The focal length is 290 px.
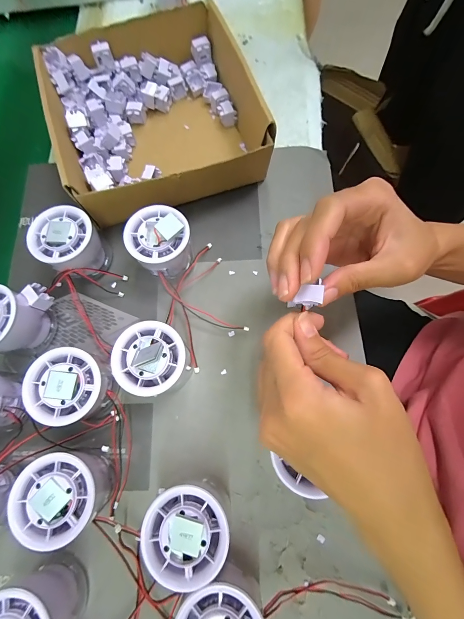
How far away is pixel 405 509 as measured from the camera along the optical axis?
0.14m

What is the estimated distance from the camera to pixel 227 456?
0.25m

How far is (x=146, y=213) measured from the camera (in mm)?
260

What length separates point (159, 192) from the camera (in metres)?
0.28

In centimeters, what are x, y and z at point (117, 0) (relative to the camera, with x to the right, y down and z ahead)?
(-17.3, -46.7, 43.2)

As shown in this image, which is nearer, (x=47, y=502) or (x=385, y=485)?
(x=385, y=485)

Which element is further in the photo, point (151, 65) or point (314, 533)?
point (151, 65)

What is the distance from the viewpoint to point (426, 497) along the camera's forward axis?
0.459 ft

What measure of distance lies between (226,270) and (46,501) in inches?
9.31

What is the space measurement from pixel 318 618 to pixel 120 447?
8.00 inches

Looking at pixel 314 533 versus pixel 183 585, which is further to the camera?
pixel 314 533

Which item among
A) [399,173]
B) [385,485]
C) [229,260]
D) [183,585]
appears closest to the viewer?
[385,485]

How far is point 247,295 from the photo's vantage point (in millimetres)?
290

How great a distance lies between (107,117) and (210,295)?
0.25 meters

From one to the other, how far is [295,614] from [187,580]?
0.11 metres

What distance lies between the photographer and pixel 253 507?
237mm

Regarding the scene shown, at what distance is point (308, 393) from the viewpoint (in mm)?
143

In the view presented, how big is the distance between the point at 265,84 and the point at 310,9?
1316 mm

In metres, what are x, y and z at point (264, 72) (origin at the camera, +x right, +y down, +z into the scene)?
(0.042, -0.308, 0.376)

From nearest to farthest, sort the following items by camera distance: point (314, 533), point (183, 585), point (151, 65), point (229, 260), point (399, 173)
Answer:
point (183, 585), point (314, 533), point (229, 260), point (151, 65), point (399, 173)

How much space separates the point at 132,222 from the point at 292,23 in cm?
40.4

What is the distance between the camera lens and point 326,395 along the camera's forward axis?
0.14 metres

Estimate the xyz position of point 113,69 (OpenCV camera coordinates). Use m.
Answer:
(-0.138, -0.277, 0.329)
